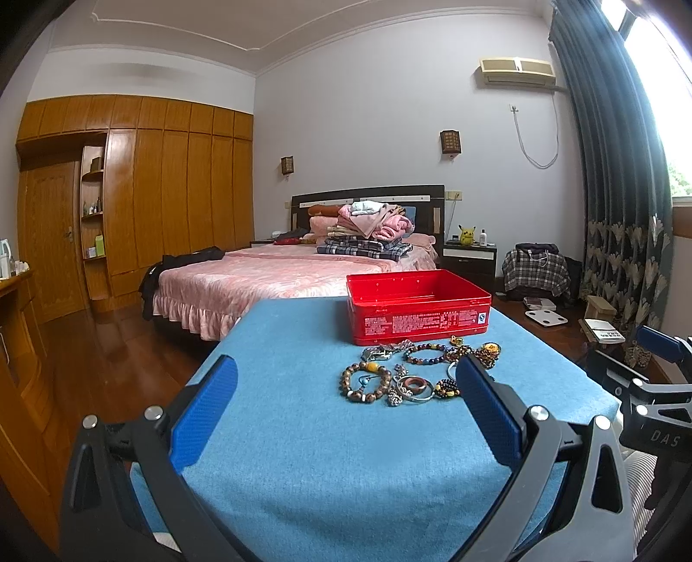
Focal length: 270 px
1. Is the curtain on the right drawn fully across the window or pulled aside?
Pulled aside
2. is the spot at pixel (274, 75) more distant from the lens than the open red tin at (418, 307)
Write 1 for yes and 0 for no.
1
3. From the camera's point of view, is the spot at pixel (224, 471) more than 0.3 feet away? Write 1 for yes and 0 for no.
1
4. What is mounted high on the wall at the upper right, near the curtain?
It is a wall-mounted air conditioner.
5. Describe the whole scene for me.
This is a bedroom with a large bed in pink bedding, wooden wardrobes along the left and a window with a long curtain on the right. In the foreground, a table with a blue cover holds a red container and a cluster of bracelets and other jewellery. Dark gripper jaws with blue pads reach in from the bottom of the picture.
6. For this image, determine the depth of the spot at pixel (491, 358). Round it.
1 foot, roughly.
